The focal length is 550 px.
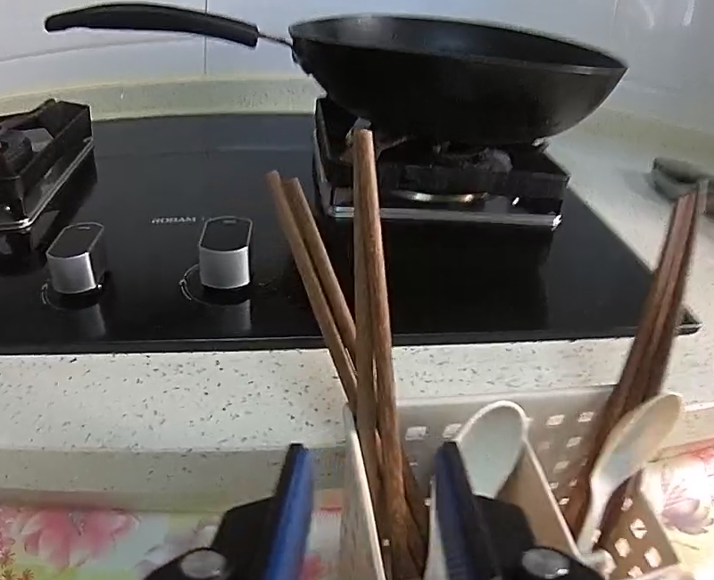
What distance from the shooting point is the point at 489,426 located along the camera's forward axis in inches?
8.32

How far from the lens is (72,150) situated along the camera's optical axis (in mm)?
500

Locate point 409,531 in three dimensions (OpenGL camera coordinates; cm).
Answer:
(2.1, -9.7, -20.6)

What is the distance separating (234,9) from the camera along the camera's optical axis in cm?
66.5

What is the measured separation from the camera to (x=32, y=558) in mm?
271

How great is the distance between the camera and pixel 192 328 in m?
0.32

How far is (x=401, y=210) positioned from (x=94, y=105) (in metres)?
0.50

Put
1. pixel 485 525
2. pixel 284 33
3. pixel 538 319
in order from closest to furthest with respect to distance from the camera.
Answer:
pixel 485 525
pixel 538 319
pixel 284 33

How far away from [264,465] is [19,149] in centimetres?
37.0

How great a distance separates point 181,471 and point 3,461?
0.335 ft

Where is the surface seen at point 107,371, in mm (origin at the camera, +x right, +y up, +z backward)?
(-142, -45, -288)

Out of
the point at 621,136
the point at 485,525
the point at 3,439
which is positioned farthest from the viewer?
the point at 621,136

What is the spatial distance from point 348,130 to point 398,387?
25.4 cm

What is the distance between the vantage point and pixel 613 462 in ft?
0.73

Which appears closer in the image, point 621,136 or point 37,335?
point 37,335

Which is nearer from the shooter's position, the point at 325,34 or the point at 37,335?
the point at 37,335

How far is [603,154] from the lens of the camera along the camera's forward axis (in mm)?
715

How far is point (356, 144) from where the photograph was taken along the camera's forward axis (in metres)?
0.18

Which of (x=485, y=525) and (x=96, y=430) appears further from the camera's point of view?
(x=96, y=430)

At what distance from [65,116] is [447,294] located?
0.43 m

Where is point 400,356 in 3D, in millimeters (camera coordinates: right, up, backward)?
(25, -39, -320)

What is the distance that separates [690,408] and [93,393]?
1.179 ft

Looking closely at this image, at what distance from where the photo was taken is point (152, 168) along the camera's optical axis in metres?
0.52
